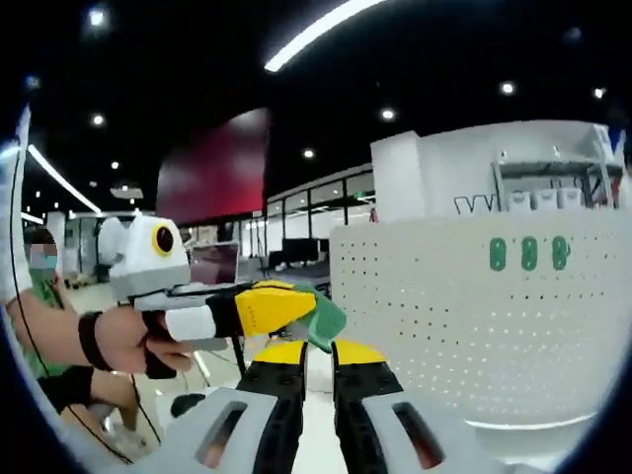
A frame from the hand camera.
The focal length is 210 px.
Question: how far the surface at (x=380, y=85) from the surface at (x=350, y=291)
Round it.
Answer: Approximately 2.6 meters.

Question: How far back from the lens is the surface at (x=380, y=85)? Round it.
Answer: Approximately 1.9 meters.

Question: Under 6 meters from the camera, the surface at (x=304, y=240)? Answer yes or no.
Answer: Yes.

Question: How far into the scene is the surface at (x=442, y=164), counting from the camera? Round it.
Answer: Approximately 2.3 meters.

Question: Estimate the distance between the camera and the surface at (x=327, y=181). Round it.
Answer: Approximately 4.3 meters.

